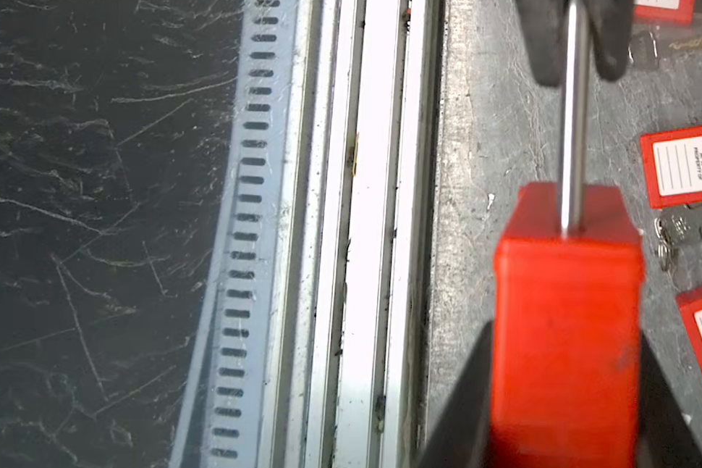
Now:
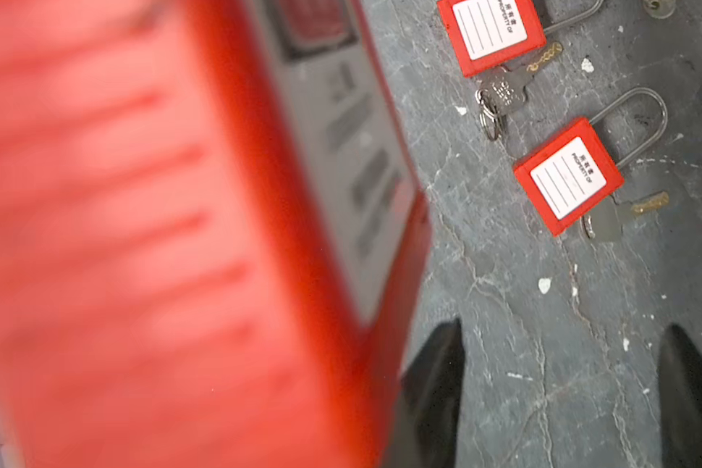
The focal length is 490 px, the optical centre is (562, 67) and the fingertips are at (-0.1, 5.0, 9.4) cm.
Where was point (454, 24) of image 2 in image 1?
[651, 160]
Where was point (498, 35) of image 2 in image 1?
[688, 179]
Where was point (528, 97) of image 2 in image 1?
out of view
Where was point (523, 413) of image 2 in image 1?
out of view
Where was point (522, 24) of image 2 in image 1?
out of view
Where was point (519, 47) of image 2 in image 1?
out of view
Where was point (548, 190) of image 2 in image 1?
out of view
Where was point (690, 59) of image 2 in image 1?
out of view
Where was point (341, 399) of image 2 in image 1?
out of view
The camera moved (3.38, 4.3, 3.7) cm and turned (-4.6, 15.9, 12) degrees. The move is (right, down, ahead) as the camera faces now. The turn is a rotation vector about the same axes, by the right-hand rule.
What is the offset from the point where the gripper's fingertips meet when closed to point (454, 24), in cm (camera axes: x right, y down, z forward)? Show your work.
Match in image 1: (651, 160)
Lens distortion: small, but non-square pixels can throw off triangulation
Depth by eye ~ 24.0 cm
Right of the camera = (x - centre x) * depth / focal length = (454 - 562) * 24.0 / 490 = -5.3 cm
Down from the camera = (y - centre y) * depth / focal length = (24 - 67) * 24.0 / 490 = -2.1 cm
From the fingertips = (right, down, depth) - fingertips = (-5.3, -2.1, 24.0) - (-0.1, 5.0, 9.4) = (-5.2, -7.1, 14.6) cm
Between the fingers? no
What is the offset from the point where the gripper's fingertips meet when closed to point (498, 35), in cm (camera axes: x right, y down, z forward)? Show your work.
Match in image 1: (688, 179)
Lens distortion: small, but non-square pixels can throw off triangulation
Depth by eye ~ 24.4 cm
Right of the camera = (x - centre x) * depth / focal length = (498 - 562) * 24.4 / 490 = -3.2 cm
Down from the camera = (y - centre y) * depth / focal length = (35 - 67) * 24.4 / 490 = -1.6 cm
From the fingertips = (right, down, depth) - fingertips = (-3.2, -1.6, 24.4) - (-0.1, 5.0, 9.4) = (-3.1, -6.6, 15.0) cm
Between the fingers? no
